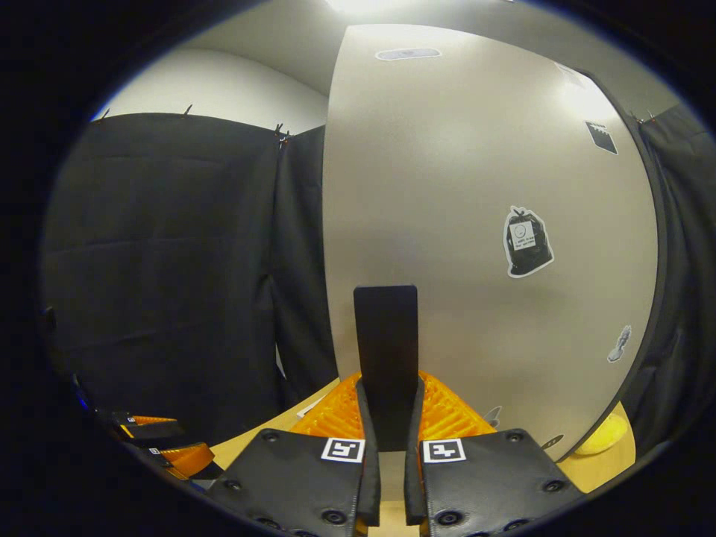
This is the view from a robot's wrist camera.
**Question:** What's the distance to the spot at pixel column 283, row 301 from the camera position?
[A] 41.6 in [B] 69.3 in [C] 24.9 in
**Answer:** A

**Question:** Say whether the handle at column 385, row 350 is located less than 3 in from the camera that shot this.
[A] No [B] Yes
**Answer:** A

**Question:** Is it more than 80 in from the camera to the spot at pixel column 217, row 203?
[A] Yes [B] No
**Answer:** B

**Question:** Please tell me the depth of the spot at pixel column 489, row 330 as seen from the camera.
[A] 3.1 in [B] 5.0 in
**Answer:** B

